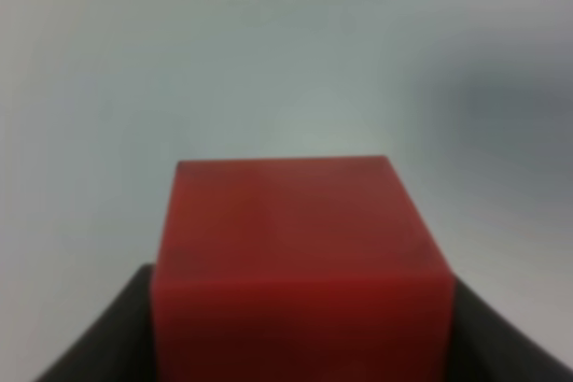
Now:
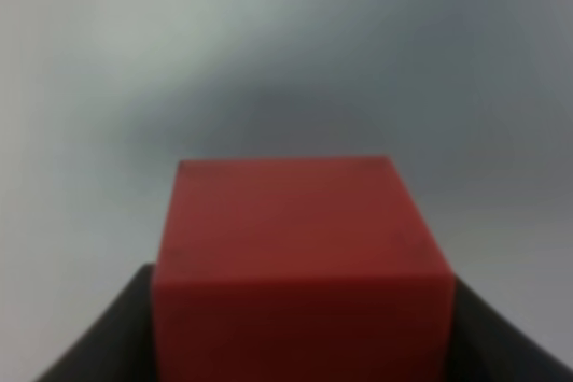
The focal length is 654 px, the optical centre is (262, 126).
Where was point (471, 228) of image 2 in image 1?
hidden
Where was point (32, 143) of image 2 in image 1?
[101, 213]
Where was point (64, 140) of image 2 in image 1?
[117, 212]
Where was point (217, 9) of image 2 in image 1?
[200, 139]
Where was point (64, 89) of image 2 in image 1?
[118, 182]
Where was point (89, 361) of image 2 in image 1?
on the gripper
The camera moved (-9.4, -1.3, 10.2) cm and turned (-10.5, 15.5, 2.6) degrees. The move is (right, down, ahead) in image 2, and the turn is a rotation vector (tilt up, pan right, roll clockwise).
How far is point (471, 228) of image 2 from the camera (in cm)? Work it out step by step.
Same point in image 1: hidden, so can't triangulate
Depth: about 17.9 cm
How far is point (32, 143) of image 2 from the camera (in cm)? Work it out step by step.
Same point in image 1: (101, 213)
Lens distortion: small
Without the rotation = (101, 213) rotated by (10.5, -15.5, -2.6) degrees = (-101, 107)
Parallax in x = -101 - 32 = -133 px
Pixels from centre = -101 - 262 = -363 px
Depth = (focal length * move right - pixels from centre * move ahead) / parallax = (654 * (-9.4) - (-363) * 10.2) / (-133) = (-6147.6 - (-3702.6)) / (-133) = -2445 / (-133) = 18.4 cm
